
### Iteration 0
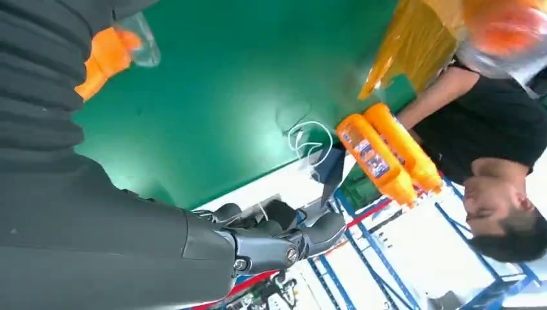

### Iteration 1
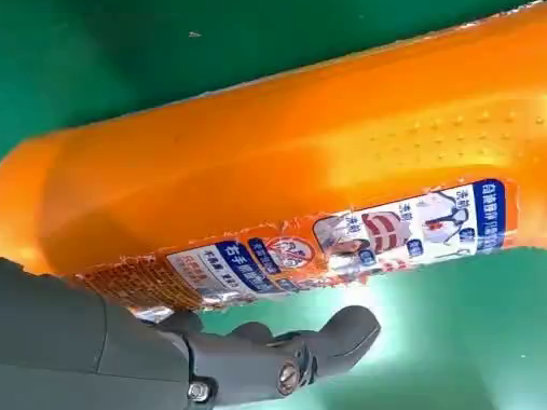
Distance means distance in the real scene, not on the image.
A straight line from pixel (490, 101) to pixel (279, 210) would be 64 mm long.
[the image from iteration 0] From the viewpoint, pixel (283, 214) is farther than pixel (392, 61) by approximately 567 mm.
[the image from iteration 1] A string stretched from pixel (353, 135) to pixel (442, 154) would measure 25 mm.
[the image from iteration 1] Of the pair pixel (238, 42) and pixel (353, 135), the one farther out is pixel (238, 42).
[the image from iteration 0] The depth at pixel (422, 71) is 488 mm.
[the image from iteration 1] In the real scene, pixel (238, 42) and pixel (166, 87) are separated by 35 mm, point to point.
